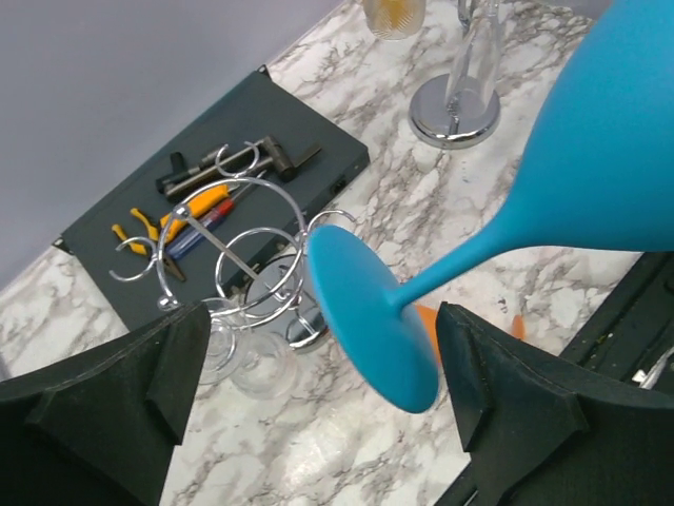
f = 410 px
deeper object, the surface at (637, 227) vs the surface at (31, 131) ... The surface at (31, 131).
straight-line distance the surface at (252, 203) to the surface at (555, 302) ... 452 mm.
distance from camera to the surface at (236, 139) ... 687 mm.
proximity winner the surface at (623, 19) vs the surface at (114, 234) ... The surface at (623, 19).
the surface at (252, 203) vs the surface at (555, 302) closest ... The surface at (555, 302).
